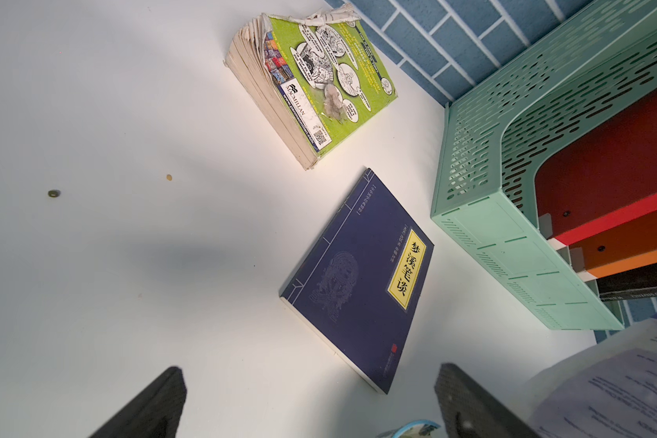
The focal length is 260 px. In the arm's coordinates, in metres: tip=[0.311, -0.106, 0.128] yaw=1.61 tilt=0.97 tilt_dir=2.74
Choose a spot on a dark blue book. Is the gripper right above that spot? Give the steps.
Dark blue book: pixel (357, 282)
Where the gripper would land: (223, 350)
Error right in the picture ~ 0.122 m
Error up in the picture ~ 0.053 m
Picture right, in the arm's axes = (cos(yaw), sin(yaw)) = (cos(1.61), sin(1.61)) = (-0.039, 0.999)
Picture up, in the arm's axes = (-sin(yaw), cos(yaw)) = (-0.999, -0.039)
Move = error right * picture right + error up * picture up = 0.122 * (-0.039, 0.999) + 0.053 * (-0.999, -0.039) = (-0.058, 0.120) m
New position = tip + move = (0.311, -0.106) + (-0.058, 0.120) = (0.253, 0.014) m
Length of the move = sqrt((-0.058)**2 + 0.120**2) = 0.133 m
Lined up (within 0.02 m)? 0.133 >= 0.02, so no
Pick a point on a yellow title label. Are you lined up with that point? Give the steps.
Yellow title label: pixel (411, 254)
Where the gripper would land: (223, 350)
Error right in the picture ~ 0.208 m
Error up in the picture ~ 0.090 m
Picture right, in the arm's axes = (cos(yaw), sin(yaw)) = (cos(1.61), sin(1.61)) = (-0.039, 0.999)
Picture up, in the arm's axes = (-sin(yaw), cos(yaw)) = (-0.999, -0.039)
Move = error right * picture right + error up * picture up = 0.208 * (-0.039, 0.999) + 0.090 * (-0.999, -0.039) = (-0.098, 0.204) m
New position = tip + move = (0.311, -0.106) + (-0.098, 0.204) = (0.213, 0.098) m
Length of the move = sqrt((-0.098)**2 + 0.204**2) = 0.226 m
Lined up (within 0.02 m)? 0.226 >= 0.02, so no
